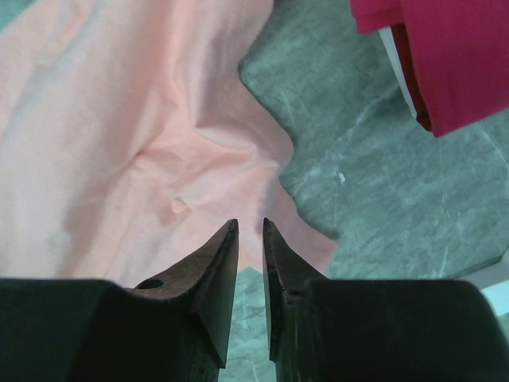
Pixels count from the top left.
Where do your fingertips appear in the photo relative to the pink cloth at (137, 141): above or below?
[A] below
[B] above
[A] below
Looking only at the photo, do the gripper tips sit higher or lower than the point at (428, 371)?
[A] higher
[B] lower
[A] higher
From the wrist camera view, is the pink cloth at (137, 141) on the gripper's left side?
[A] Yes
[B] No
[A] Yes
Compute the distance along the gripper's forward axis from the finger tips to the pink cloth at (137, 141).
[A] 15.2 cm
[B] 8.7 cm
[B] 8.7 cm
